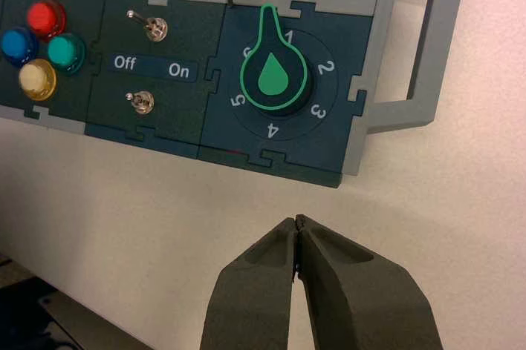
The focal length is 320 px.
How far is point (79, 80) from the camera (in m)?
0.242
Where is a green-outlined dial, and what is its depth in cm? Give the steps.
Position in the image: (274, 76)
Edges: (240, 81), (296, 48)
Span in pixels = sqrt((296 - 240)^2 + (81 - 48)^2) = 65 px
True span: about 3.9 cm
Distance = focal length * true span / span in pixels = 320 * 3.9 / 65 = 19.2 cm
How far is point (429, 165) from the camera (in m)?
0.266
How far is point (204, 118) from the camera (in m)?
0.220
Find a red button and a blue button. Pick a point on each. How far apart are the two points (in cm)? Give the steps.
Red button: pixel (46, 18), depth: about 23.7 cm
Blue button: pixel (18, 46), depth: about 24.4 cm
Gap in the image plane: about 3.3 cm
Depth gap = 24.4 - 23.7 = 0.7 cm
Straight-line distance = sqrt(gap in the image plane^2 + depth gap^2) = sqrt(3.3^2 + 0.7^2) = 3.4 cm
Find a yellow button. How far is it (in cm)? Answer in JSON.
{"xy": [36, 78], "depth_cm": 24.2}
